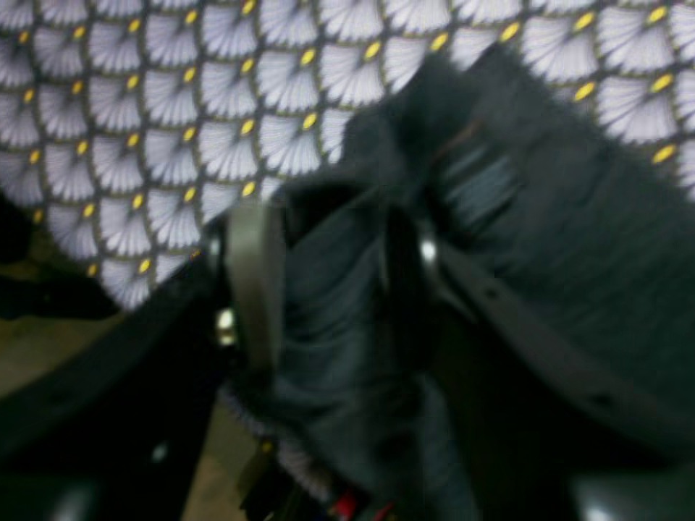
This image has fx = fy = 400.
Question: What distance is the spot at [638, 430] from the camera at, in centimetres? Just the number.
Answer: 5.0

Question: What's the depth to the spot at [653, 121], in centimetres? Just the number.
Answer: 15.6

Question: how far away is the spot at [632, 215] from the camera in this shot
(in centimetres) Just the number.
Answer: 13.1

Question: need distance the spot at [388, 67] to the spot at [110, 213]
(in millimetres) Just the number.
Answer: 140

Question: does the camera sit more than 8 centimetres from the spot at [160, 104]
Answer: yes

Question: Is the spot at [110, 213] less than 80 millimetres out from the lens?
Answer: no

